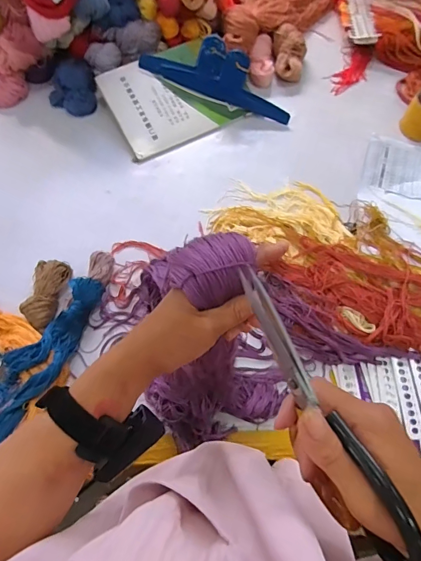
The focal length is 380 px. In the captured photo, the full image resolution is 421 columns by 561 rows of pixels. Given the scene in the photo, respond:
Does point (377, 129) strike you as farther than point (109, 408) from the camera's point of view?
Yes

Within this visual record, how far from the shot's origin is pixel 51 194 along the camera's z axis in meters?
0.785

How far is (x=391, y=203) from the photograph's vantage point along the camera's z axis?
80.4 centimetres

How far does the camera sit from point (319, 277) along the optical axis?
0.688m

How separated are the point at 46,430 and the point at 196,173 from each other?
63.1 centimetres

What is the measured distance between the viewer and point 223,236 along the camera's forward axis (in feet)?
1.059

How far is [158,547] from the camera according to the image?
22.6 centimetres

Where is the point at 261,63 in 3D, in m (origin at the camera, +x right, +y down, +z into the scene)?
(0.121, -0.515, 0.904)

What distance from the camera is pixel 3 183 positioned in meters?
0.780

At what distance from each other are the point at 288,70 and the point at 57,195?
0.611 m

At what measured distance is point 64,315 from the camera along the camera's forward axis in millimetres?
665

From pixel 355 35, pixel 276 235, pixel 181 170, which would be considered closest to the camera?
pixel 276 235

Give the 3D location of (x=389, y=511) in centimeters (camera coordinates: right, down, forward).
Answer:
(10.4, 13.4, 22.1)

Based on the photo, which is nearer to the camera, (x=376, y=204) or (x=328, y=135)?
(x=376, y=204)

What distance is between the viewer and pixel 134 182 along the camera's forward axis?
2.689 feet

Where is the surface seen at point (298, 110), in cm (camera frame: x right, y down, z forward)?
(20.4, -39.3, 88.3)

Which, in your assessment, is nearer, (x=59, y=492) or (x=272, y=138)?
(x=59, y=492)

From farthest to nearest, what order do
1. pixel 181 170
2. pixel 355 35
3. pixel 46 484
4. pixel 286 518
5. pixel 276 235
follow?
pixel 355 35, pixel 181 170, pixel 276 235, pixel 46 484, pixel 286 518

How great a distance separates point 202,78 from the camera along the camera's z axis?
853 millimetres

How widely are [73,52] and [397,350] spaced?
0.953 meters

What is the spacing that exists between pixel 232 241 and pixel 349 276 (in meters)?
0.452

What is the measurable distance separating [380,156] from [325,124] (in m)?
0.143

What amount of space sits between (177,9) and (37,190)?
1.691 feet
